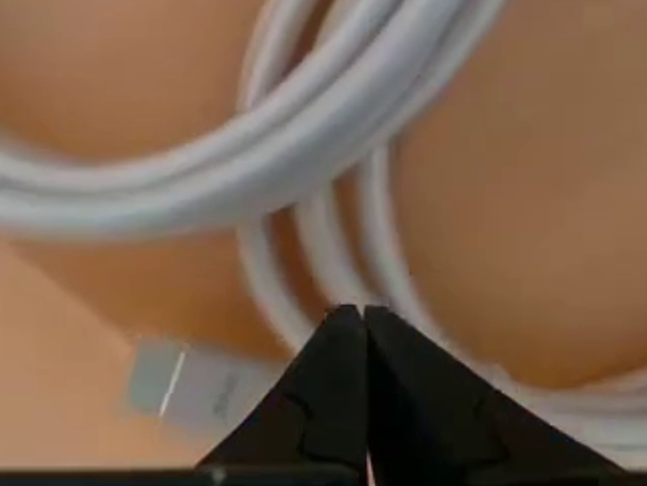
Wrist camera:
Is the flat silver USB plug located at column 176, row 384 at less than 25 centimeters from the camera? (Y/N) Y
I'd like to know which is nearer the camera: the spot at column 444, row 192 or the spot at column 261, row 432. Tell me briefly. The closer one is the spot at column 261, row 432.
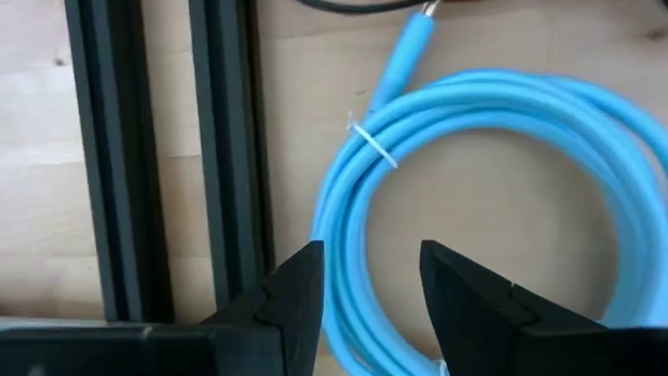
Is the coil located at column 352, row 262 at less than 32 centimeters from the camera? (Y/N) Y
